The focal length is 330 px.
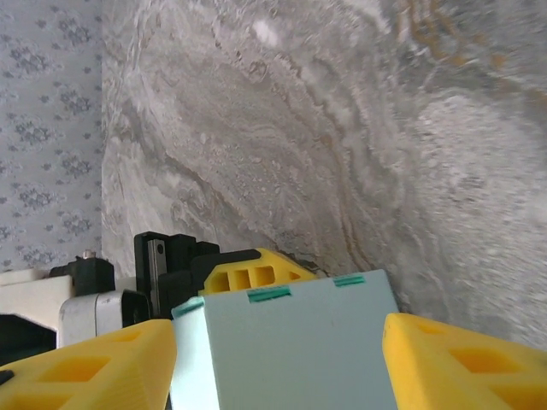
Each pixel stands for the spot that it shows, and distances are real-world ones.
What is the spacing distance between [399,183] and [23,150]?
2.046ft

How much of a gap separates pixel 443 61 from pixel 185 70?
10.06 inches

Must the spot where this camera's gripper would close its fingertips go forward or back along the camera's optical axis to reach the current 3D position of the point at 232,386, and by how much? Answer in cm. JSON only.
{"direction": "forward", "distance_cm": 1.9}

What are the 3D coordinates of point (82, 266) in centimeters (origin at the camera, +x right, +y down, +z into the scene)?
(-7.7, 2.5, 13.3)

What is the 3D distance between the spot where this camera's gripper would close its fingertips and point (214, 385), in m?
0.037

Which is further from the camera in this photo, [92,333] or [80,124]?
[80,124]

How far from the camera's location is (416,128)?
0.159 meters

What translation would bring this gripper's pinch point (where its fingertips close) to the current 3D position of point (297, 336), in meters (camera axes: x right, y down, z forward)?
(0.008, 0.016, 0.038)

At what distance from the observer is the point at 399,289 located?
0.172 meters

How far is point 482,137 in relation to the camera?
13.8cm

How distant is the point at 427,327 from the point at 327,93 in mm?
153

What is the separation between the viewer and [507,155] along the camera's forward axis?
13.2 cm

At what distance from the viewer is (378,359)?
5.64 inches

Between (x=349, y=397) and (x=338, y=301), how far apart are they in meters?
0.038

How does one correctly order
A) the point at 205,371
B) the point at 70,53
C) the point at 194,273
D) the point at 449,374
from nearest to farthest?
the point at 449,374 < the point at 205,371 < the point at 194,273 < the point at 70,53

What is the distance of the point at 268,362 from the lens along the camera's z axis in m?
0.122

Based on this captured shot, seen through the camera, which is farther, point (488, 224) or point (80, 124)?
point (80, 124)

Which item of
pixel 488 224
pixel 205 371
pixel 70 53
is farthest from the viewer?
pixel 70 53

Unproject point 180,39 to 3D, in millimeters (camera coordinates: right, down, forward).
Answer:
(-95, -167, 335)

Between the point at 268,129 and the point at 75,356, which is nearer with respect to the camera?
the point at 75,356

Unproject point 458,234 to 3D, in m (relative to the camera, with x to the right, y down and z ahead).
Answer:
(0.082, 0.013, 0.148)

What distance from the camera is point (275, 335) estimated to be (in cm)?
12.7

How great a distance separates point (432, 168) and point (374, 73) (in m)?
0.060

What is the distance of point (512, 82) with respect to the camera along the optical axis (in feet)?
0.424

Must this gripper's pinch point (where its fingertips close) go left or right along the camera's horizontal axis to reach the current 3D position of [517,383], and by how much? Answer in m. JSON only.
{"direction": "right", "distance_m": 0.041}

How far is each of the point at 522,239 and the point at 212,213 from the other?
0.780 ft

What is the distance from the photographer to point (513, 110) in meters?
0.130
